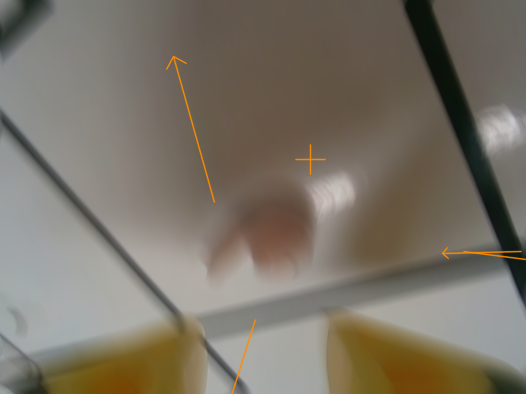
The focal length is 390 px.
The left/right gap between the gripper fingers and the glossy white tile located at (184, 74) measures 1.7 cm to the left.
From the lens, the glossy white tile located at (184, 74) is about 8.4 cm away.
